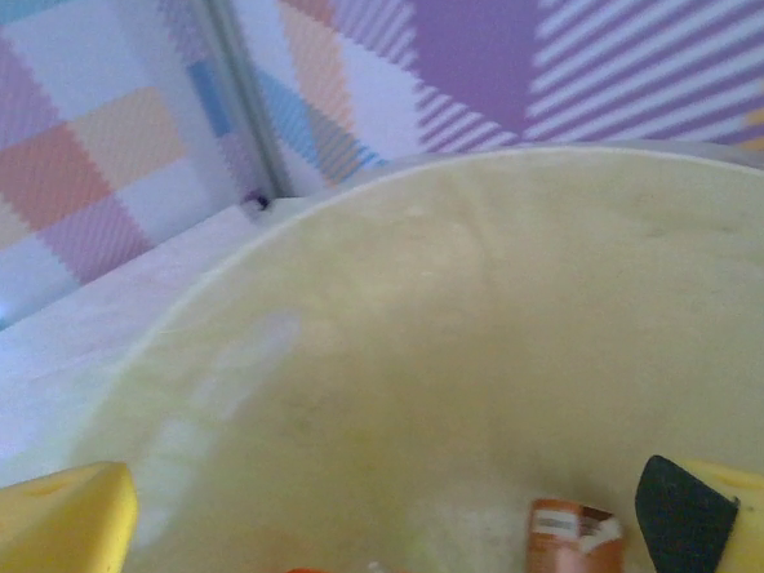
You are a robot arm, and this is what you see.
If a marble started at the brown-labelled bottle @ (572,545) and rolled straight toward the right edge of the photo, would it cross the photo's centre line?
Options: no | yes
no
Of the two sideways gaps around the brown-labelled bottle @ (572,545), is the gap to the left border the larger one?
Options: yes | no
yes
